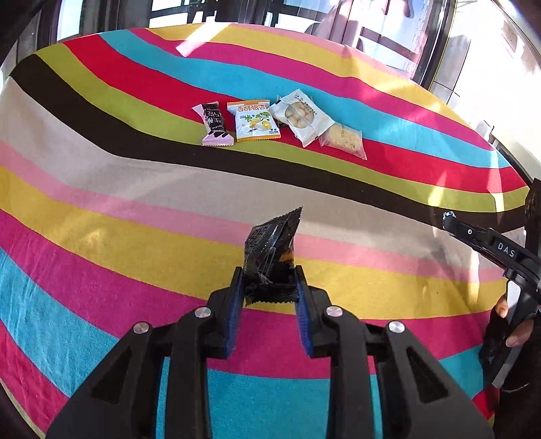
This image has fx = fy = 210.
Q: Can the camera see the black snack packet right now?
A: yep
Q: Out of point [163, 176] and point [252, 123], which one is the farther away?
A: point [252, 123]
